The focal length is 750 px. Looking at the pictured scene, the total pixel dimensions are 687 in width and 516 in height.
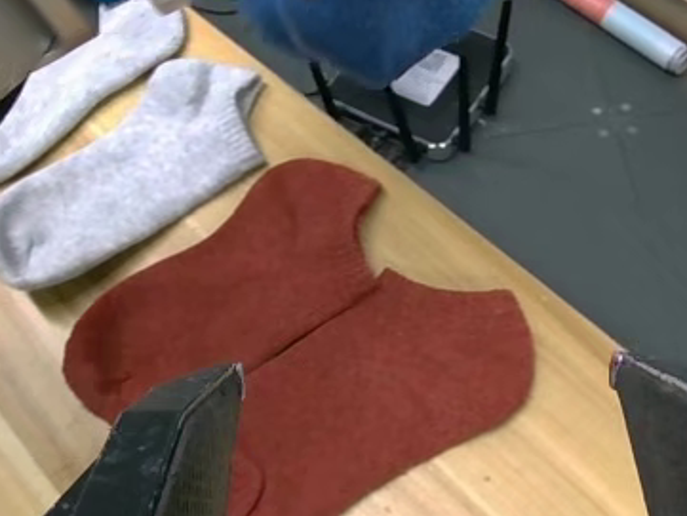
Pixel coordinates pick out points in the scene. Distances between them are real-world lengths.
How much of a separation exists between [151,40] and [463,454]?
0.325 metres

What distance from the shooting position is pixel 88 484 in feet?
0.234

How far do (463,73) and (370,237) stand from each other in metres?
0.797

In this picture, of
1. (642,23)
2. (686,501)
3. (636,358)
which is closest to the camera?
(686,501)

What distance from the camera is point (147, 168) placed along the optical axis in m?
0.445

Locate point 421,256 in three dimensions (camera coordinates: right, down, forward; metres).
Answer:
(0.042, -0.001, 0.401)

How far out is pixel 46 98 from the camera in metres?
0.480

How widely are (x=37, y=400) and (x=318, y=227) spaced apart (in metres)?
0.175

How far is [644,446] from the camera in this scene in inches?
3.77

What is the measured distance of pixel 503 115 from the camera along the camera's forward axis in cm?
118.5

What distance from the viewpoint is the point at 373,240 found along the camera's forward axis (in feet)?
1.345

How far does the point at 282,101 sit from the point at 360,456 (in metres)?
0.226

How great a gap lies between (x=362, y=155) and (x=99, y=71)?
18.0 centimetres

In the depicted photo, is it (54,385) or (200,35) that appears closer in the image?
(54,385)

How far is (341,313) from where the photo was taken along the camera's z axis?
1.279ft

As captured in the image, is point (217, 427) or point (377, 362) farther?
point (377, 362)

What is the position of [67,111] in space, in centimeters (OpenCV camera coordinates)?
(-17.1, -9.0, 47.1)

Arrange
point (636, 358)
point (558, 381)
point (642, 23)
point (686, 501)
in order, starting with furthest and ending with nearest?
point (642, 23) → point (558, 381) → point (636, 358) → point (686, 501)

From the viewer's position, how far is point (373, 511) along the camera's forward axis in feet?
1.097

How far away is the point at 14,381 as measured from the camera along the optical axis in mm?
397

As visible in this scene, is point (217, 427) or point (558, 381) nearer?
point (217, 427)

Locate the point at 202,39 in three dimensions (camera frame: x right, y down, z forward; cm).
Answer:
(-9.1, -14.2, 49.5)
